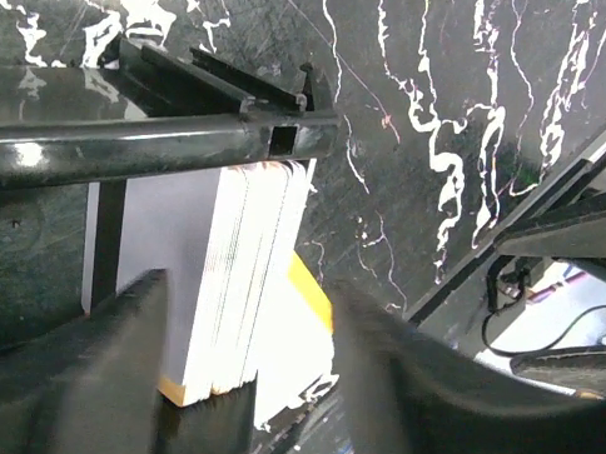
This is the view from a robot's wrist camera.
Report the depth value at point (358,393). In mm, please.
The camera is 104mm from point (358,393).
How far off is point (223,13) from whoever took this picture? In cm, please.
It's roughly 17.9cm from the lens.
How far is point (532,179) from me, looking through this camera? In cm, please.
It's about 40.8cm away.
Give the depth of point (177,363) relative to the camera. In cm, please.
I'd say 16.4cm.
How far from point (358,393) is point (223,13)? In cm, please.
Just about 13.3cm.
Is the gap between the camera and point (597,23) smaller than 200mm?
nope
